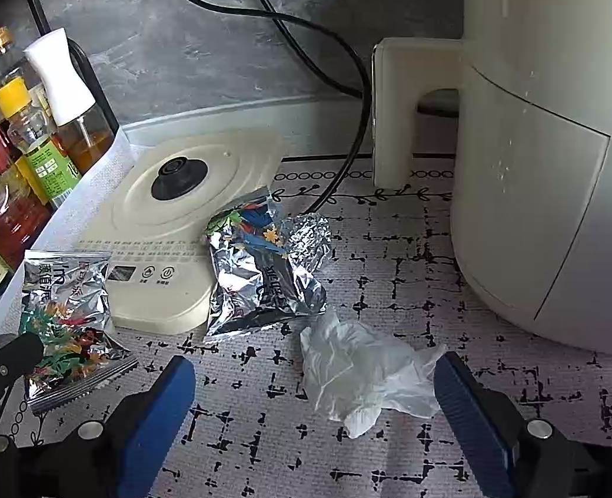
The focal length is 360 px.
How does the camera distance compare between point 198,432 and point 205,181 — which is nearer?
point 198,432

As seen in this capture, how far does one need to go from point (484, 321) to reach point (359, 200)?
0.141 meters

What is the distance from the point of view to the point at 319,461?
162 millimetres

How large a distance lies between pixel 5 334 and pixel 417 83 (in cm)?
38.3

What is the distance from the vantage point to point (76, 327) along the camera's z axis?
0.194 m

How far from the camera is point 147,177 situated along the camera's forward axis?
336mm

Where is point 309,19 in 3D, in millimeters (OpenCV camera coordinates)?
(3, -201, 273)

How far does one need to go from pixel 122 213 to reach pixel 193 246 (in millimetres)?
109

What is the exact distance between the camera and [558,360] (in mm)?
165

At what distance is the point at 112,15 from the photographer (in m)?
0.284

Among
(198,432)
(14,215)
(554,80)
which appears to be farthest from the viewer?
(14,215)

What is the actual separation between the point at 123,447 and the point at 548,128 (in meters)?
0.160

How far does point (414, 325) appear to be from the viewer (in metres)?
0.204

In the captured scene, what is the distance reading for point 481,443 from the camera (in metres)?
0.073

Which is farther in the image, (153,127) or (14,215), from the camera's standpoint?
(153,127)

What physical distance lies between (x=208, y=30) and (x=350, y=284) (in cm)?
27.0

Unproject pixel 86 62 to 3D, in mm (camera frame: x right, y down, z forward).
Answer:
(-243, -207, 308)

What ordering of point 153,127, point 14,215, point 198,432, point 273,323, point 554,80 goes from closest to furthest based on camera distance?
point 554,80
point 198,432
point 273,323
point 14,215
point 153,127

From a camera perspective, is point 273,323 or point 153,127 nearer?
point 273,323

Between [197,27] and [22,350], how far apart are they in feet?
1.016

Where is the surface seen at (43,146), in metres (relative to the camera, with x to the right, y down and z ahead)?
(-0.268, -0.106, 0.289)

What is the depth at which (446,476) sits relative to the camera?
142 mm

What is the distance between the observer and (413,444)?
157 millimetres
